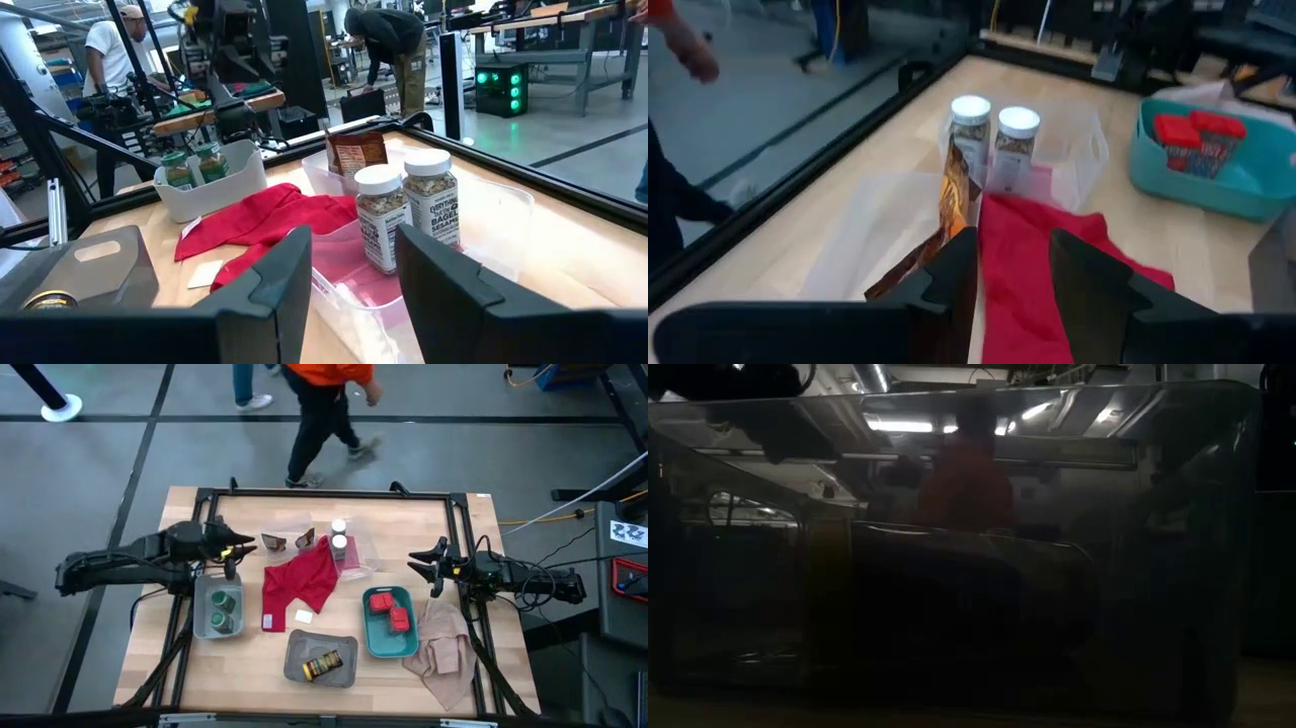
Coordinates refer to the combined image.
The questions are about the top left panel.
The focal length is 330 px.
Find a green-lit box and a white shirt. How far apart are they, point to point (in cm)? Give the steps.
Green-lit box: at (498, 78), depth ≈ 418.0 cm
White shirt: at (107, 46), depth ≈ 249.9 cm
Offset in the image plane ≈ 390.8 cm
Depth offset = 418.0 - 249.9 = 168.1 cm
Total distance = √(offset in the image plane² + depth offset²) = √(390.8² + 168.1²) = 425.4 cm
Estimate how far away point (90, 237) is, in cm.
40.9
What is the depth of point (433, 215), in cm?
33.0
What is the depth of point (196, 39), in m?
0.525
